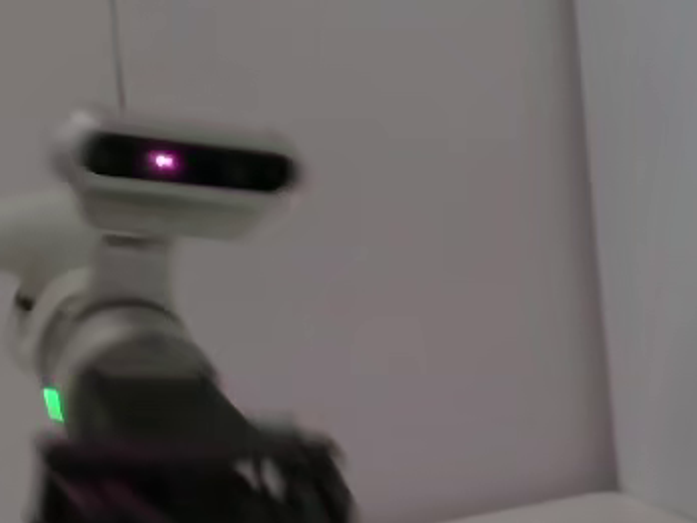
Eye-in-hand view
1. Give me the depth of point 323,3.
About 921 millimetres.
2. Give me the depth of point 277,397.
About 942 millimetres.
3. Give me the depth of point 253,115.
About 914 millimetres.
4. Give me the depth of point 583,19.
About 958 millimetres.
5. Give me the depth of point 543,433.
About 1014 millimetres.
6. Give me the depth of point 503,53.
About 969 millimetres.
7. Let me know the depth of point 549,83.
Depth: 983 millimetres.
